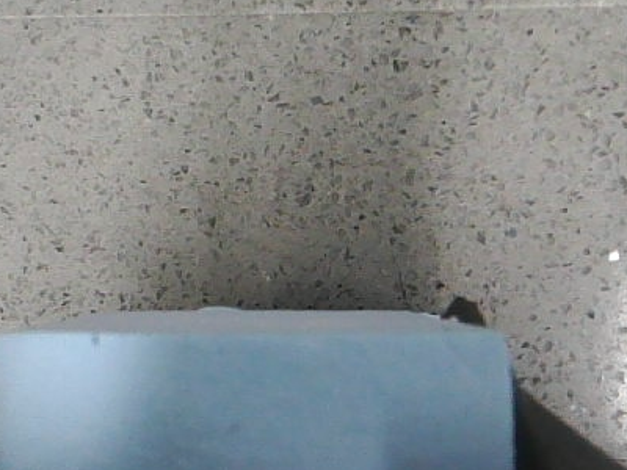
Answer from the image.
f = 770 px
[INFO] pixel (547, 345) range from camera: 0.20 m
[INFO] farther one between pixel (425, 257) and pixel (329, 383): Pixel (425, 257)
[INFO] point-to-point distance pixel (304, 392)–pixel (425, 257): 0.13 m
[INFO] further back: pixel (138, 47) or pixel (141, 420): Pixel (138, 47)
[INFO] range to pixel (304, 392): 0.08 m
[INFO] camera depth of pixel (105, 398): 0.08 m
[INFO] pixel (105, 398) ↔ pixel (547, 345) distance: 0.14 m
